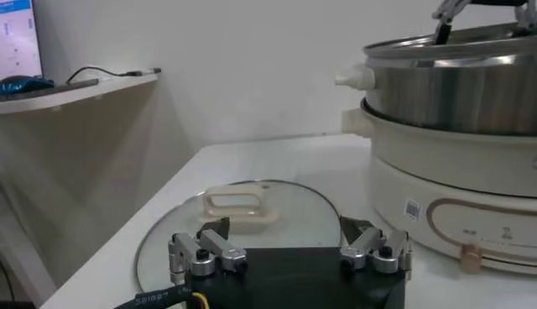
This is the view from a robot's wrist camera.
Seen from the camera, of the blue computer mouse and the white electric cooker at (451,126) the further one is the blue computer mouse.
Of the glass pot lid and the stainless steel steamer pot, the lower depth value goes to the stainless steel steamer pot.
